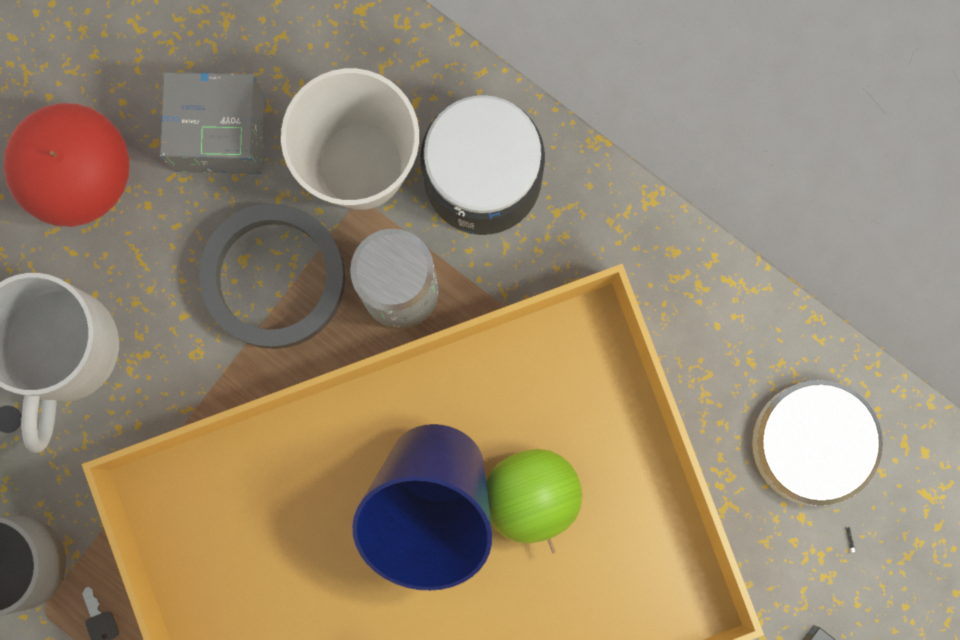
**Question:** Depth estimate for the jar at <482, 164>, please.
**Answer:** About 1.35 m.

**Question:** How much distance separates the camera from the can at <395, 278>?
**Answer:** About 1.31 m from the camera.

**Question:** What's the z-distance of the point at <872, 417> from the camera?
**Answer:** Roughly 1.41 m from the viewpoint.

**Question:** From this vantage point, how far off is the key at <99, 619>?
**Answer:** Looks like 1.43 m.

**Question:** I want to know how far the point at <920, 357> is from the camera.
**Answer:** Looks like 2.08 m.

